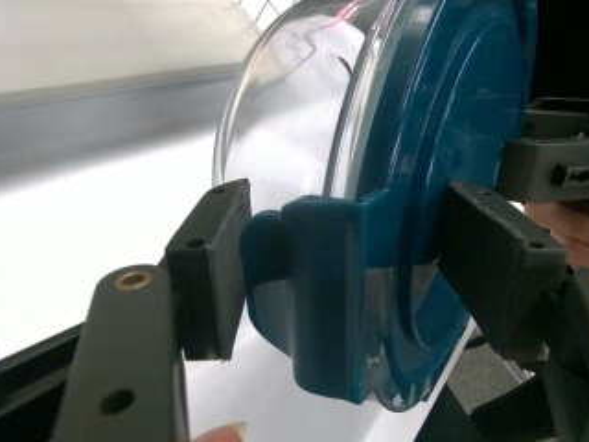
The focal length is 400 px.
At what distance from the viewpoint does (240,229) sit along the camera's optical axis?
9.6 centimetres

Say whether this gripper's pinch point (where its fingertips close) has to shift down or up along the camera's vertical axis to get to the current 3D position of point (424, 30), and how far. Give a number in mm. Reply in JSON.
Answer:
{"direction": "up", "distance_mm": 35}

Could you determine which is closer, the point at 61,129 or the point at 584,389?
the point at 584,389

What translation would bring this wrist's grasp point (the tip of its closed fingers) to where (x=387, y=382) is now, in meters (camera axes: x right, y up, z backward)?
(0.013, -0.049, 0.000)

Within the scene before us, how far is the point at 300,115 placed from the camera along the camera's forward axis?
0.347 feet

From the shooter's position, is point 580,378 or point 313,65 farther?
point 313,65

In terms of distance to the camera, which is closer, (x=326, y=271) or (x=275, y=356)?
(x=326, y=271)

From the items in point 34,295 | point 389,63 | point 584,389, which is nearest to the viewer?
point 584,389

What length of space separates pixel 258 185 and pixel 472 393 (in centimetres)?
146.4

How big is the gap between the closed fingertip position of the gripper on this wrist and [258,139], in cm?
3.4

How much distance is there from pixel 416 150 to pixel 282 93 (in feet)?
0.152

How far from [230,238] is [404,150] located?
0.042 meters

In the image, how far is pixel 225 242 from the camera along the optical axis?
0.084 metres

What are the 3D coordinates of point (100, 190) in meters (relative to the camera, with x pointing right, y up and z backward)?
(-0.109, 0.017, -0.233)

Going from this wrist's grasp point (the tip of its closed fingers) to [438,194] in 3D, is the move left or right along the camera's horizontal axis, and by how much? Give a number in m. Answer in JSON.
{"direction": "right", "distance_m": 0.025}

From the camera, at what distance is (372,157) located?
0.085m

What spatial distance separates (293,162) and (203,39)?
0.872 ft

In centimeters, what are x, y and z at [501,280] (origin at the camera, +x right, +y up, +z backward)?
(4.3, -1.2, -7.9)

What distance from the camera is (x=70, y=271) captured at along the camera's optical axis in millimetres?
204

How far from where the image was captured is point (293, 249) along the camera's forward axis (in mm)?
87

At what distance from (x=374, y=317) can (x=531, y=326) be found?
0.110 ft

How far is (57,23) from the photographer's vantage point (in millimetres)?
264

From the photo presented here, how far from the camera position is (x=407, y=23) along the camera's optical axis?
0.084 meters

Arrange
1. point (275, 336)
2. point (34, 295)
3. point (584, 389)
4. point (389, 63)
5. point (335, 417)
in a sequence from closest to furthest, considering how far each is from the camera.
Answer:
point (584, 389)
point (389, 63)
point (275, 336)
point (34, 295)
point (335, 417)

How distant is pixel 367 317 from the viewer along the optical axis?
91mm

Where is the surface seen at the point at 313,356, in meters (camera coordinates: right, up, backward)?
(0.005, -0.031, -0.092)

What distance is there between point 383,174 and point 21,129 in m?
0.225
